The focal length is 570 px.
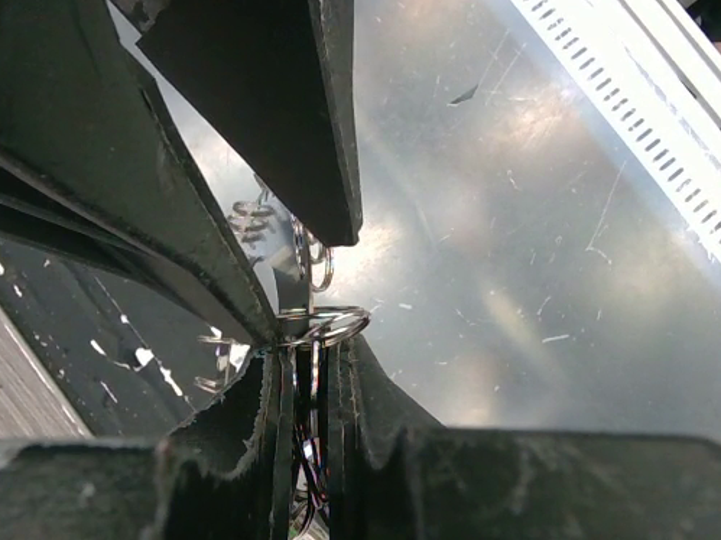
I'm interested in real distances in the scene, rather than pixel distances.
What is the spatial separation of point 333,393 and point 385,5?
17.14 inches

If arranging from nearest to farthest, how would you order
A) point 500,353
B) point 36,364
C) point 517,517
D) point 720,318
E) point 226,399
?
point 517,517
point 226,399
point 36,364
point 500,353
point 720,318

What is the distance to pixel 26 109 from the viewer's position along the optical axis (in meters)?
0.05

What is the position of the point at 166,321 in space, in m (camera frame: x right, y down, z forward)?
(-0.140, 0.037, 0.402)

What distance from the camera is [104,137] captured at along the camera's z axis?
6.0 cm

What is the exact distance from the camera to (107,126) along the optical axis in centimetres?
6.0

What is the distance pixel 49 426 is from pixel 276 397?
0.36 m

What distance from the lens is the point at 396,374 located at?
1.391 ft

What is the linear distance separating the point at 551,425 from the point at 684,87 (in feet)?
1.02

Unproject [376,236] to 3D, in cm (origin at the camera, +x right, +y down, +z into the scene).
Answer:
(1.2, -2.6, 43.5)

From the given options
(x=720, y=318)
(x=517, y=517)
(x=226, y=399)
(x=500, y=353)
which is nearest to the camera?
(x=517, y=517)

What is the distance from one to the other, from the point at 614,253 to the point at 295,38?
17.10 inches

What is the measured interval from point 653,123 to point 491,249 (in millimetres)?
184

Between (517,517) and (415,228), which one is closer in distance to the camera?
(517,517)

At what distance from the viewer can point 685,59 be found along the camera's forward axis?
503 mm

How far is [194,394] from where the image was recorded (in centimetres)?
39.9

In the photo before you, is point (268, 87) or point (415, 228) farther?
point (415, 228)

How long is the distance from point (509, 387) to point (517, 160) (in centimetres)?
17.9

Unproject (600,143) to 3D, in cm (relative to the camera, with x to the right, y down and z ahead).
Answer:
(19.7, -10.4, 47.8)

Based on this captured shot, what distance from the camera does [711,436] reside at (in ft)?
1.51

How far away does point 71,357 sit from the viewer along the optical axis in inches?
15.32

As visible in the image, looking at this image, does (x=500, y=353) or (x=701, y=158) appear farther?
(x=701, y=158)

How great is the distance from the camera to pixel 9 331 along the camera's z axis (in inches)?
15.15
